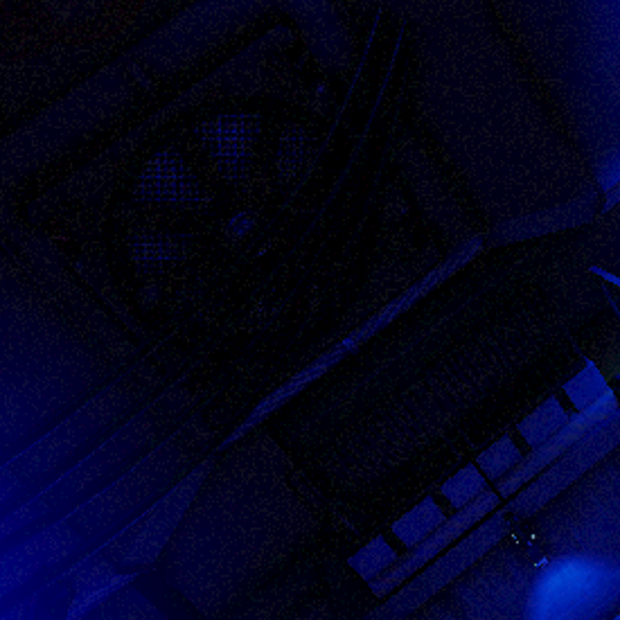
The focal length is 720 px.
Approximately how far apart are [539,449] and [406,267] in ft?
13.3

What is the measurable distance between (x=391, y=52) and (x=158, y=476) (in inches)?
280

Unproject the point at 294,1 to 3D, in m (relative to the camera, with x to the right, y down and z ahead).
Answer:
(-0.21, -4.41, 9.75)

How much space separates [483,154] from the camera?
34.8 feet

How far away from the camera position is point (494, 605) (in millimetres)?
12994

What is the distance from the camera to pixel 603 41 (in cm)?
937

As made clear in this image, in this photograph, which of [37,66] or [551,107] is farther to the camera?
[37,66]

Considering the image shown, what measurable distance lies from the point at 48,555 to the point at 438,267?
6979 mm

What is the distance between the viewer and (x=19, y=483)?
994 cm

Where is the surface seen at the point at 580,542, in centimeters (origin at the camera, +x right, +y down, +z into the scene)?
(475, 393, 1293)

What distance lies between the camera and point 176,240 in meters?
10.2

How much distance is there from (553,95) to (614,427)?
18.8 ft

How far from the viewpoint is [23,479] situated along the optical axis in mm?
10015

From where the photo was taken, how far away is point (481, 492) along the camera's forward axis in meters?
12.2

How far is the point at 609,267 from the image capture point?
533 inches

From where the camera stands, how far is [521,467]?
1210 centimetres

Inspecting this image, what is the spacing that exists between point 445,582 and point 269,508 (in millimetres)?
3317

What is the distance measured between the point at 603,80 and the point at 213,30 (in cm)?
553

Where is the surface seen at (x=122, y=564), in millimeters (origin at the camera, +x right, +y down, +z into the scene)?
(-2551, 3438, 10865)
